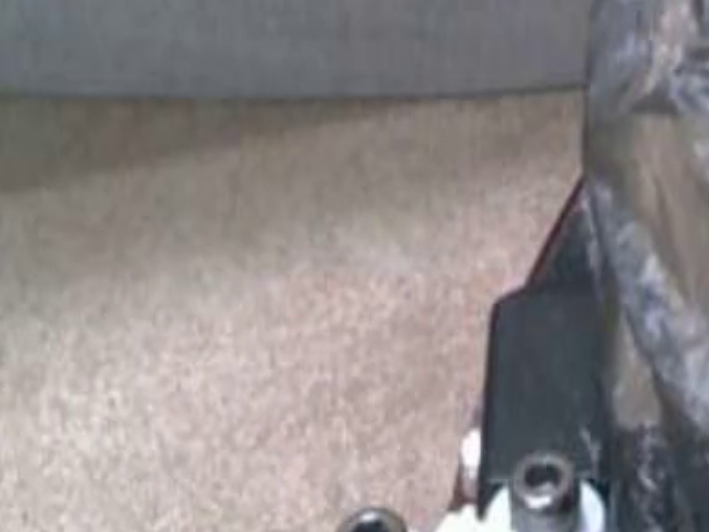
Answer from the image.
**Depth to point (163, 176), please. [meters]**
0.571 m

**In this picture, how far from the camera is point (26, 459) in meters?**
0.498 m

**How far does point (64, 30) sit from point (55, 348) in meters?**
0.141 m

